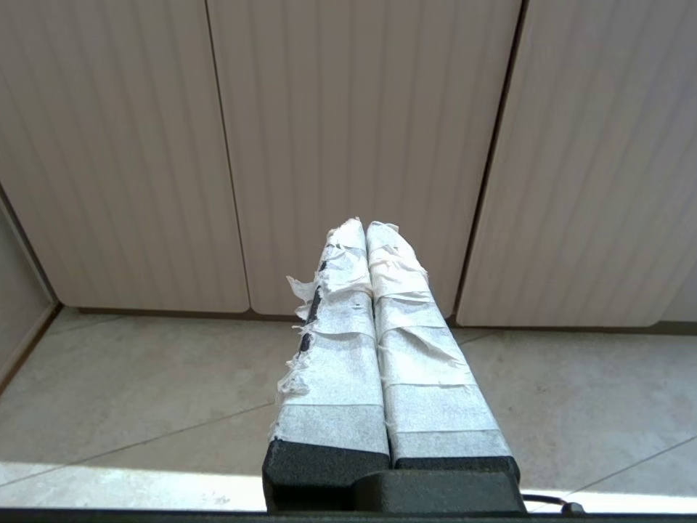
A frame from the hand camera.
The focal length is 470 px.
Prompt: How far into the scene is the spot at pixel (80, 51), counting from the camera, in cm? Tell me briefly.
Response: Around 66.7 centimeters.

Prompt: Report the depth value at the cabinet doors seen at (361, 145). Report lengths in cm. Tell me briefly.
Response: The camera is 76.4 centimeters from the cabinet doors seen at (361, 145).

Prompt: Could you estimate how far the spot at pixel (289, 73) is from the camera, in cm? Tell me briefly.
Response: Estimated at 69.1 centimeters.

